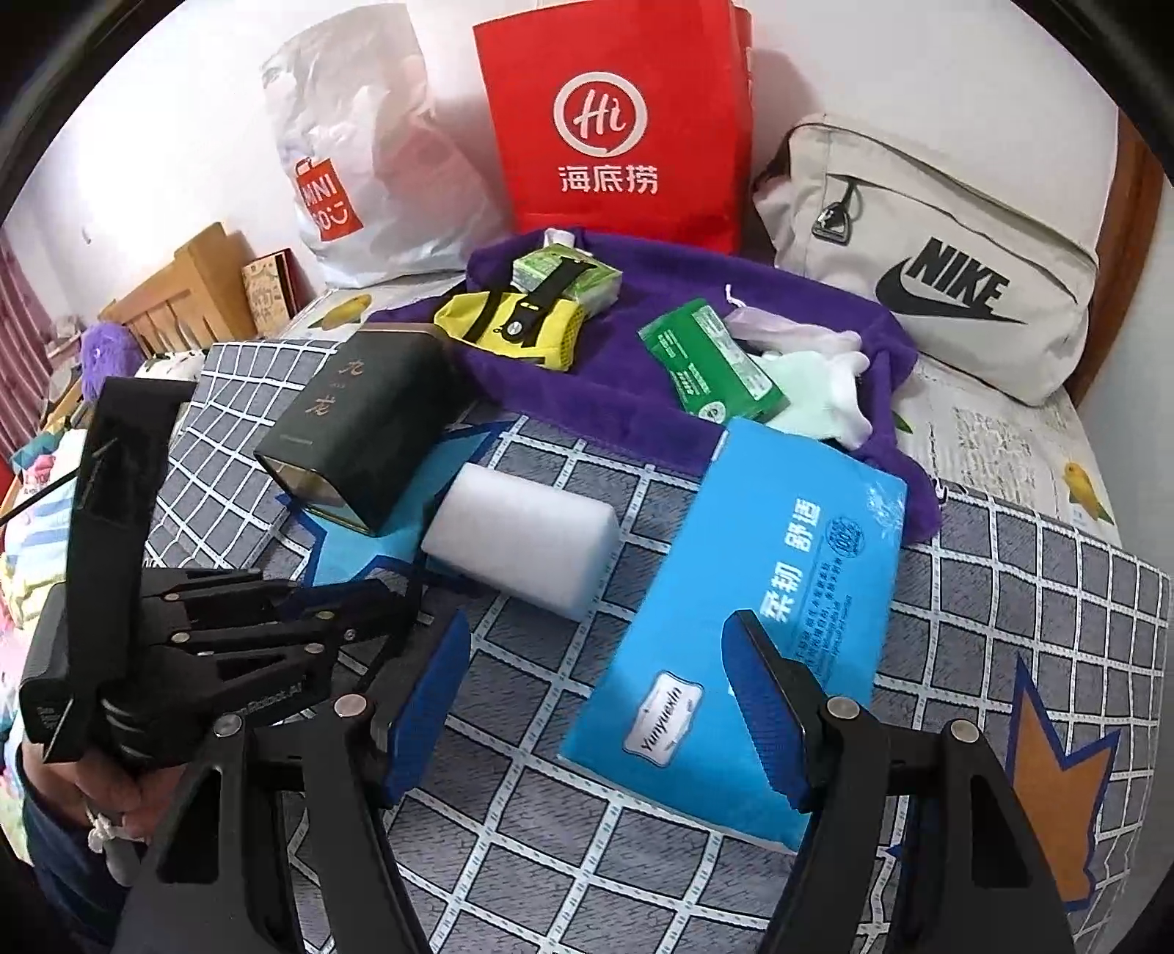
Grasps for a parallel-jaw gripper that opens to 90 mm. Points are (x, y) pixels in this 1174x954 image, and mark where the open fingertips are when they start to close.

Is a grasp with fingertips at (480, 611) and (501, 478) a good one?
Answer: Yes

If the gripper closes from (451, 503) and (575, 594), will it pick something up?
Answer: No

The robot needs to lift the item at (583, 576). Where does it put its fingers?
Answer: [[470, 625], [539, 477]]

